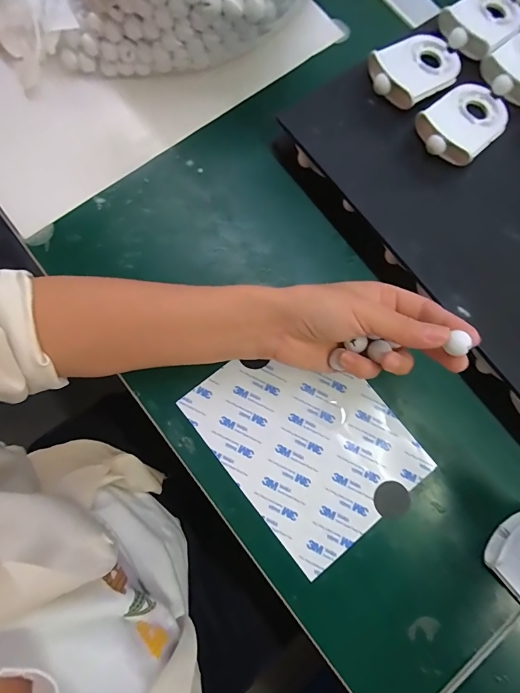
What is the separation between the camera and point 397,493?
0.988 ft

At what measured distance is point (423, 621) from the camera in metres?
0.285

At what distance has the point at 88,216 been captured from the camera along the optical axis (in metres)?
0.338

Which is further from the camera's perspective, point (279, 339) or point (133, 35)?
point (133, 35)

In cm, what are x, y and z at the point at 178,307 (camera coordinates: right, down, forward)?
(-5.7, -2.7, 25.8)

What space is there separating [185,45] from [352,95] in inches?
6.06

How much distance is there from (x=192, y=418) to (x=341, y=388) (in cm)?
12.8

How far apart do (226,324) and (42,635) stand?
0.196 m

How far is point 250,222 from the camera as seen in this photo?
34.5 centimetres

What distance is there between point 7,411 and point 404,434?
496mm

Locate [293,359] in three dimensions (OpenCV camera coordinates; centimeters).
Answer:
(2.4, 0.9, 26.9)

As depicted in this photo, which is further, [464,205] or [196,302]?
[464,205]

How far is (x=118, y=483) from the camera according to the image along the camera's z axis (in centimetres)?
41.2

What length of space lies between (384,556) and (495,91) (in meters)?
0.417

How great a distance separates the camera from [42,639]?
0.188 m

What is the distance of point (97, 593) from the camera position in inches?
8.87

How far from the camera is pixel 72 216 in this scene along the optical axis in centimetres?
33.7

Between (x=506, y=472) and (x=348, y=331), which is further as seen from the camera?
(x=506, y=472)

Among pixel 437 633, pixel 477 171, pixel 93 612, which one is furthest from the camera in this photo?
pixel 477 171

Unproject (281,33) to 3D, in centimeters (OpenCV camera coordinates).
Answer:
(2.2, -32.1, 38.1)

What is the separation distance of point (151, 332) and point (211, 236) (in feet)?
0.423

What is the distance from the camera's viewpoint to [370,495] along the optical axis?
300 mm

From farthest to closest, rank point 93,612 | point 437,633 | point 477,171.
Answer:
point 477,171, point 437,633, point 93,612
